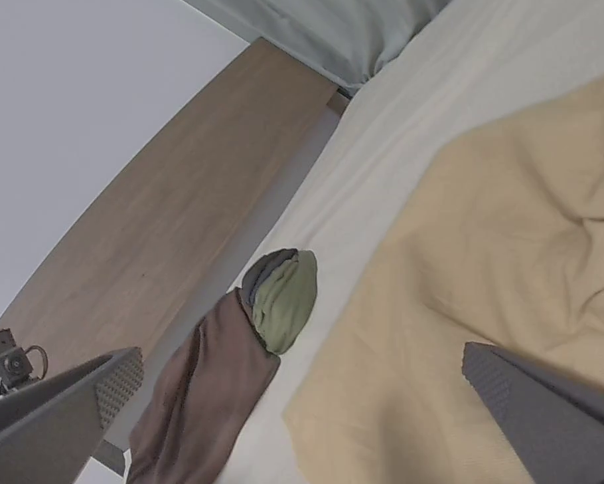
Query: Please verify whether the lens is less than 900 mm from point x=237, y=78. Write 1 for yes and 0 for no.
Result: 0
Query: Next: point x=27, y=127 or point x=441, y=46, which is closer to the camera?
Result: point x=441, y=46
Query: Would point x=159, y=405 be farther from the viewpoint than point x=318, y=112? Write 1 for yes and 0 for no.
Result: 0
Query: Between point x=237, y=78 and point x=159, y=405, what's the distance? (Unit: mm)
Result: 1081 mm
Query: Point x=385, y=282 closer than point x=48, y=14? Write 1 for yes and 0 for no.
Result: 1
